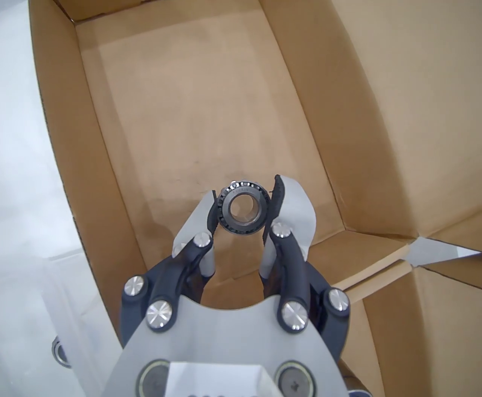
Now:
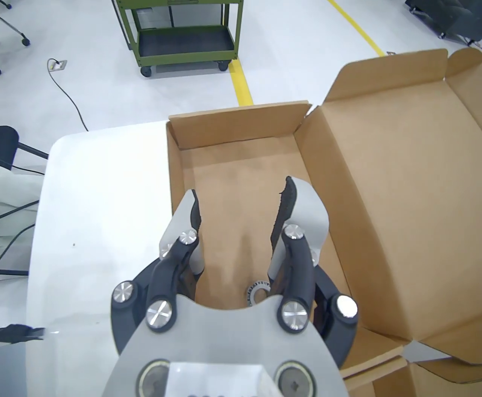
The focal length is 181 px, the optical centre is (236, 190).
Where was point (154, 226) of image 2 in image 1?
hidden
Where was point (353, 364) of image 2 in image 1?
[345, 275]
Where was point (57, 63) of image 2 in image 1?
out of view
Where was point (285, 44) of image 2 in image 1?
out of view
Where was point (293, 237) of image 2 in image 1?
moved
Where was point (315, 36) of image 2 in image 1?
out of view
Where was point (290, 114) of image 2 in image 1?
out of view
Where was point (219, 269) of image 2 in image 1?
[161, 187]
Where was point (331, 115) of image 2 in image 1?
out of view
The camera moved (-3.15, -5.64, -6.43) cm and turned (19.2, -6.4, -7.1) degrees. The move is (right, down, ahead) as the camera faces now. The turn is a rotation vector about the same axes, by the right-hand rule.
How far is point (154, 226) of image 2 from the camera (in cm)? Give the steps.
Same point in image 1: hidden, so can't triangulate
Estimated depth ≈ 25.5 cm
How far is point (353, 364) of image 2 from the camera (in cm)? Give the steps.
Same point in image 1: (345, 275)
Lens distortion: too large to triangulate
Estimated depth ≈ 14.9 cm
